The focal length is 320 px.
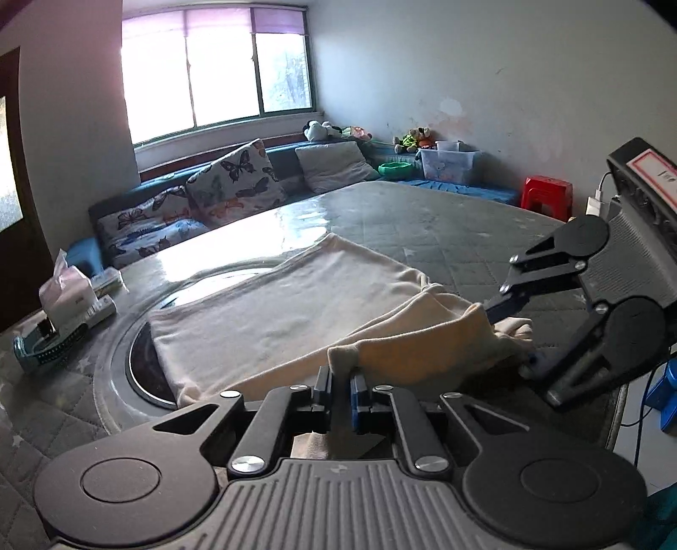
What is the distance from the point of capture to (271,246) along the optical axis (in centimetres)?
49.2

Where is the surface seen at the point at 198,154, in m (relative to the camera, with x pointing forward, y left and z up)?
(2.137, 1.135, 1.147)

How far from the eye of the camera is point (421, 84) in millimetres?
2098

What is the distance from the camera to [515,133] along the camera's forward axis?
5.716 feet

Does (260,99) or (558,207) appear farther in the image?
(260,99)

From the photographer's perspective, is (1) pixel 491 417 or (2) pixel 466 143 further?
(2) pixel 466 143

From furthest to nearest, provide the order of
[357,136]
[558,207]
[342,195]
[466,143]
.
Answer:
[357,136] → [466,143] → [558,207] → [342,195]

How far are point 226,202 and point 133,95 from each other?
1574 mm

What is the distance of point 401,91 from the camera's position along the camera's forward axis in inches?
89.39

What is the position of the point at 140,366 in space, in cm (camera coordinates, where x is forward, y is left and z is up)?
(26.9, 20.5, -7.0)

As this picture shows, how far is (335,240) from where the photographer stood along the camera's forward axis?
437mm

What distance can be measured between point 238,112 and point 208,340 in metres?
3.124

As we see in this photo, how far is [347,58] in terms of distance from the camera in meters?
2.474

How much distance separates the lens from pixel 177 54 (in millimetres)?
1940

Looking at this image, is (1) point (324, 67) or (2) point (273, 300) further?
(1) point (324, 67)

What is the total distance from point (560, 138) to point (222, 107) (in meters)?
2.903

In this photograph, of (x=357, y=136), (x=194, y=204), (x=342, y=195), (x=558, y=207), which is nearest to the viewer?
(x=342, y=195)

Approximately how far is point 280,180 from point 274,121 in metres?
1.109

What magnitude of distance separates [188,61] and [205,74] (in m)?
0.229

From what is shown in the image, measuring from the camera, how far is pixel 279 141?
2557 mm

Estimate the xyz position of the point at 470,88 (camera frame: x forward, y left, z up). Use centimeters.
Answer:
(181.0, -97.2, 157.0)

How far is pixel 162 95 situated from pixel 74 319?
9.226 feet

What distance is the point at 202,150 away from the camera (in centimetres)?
241.2
